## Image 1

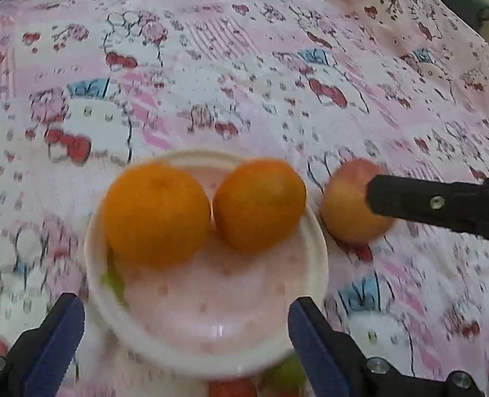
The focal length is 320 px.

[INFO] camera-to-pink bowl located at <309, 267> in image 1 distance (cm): 27.4
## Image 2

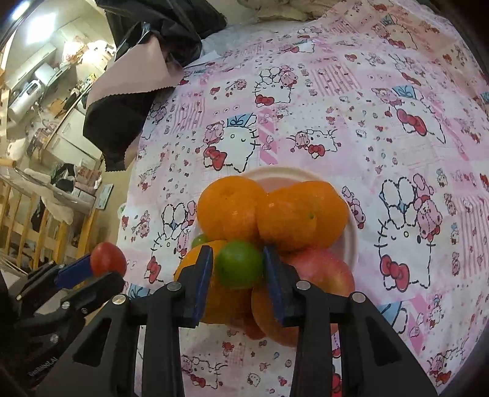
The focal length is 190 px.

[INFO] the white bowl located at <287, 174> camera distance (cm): 22.3
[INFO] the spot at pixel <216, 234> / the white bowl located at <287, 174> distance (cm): 11.3
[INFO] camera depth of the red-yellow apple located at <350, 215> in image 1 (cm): 28.5
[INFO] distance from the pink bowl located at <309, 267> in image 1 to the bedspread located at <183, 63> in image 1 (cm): 29.1
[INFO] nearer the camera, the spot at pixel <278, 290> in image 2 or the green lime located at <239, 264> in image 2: spot at pixel <278, 290> in image 2
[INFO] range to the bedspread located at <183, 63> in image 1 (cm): 38.6
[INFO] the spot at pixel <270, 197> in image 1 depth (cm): 23.9
